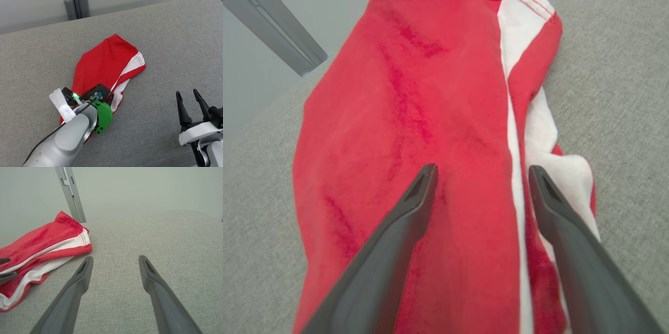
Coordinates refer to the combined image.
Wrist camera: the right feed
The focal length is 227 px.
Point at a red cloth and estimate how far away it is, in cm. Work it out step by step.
Position in the image: (401, 116)
Edge pixels: (292, 167), (591, 167)
Size in the image = 591 - 292 = 299 px
Actual size ≈ 15.8 cm
Depth = focal length * actual size / size in the image = 227 * 15.8 / 299 = 12.0 cm
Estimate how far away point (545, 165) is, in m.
0.11
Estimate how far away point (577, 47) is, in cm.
17.4
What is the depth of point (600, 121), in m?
0.14
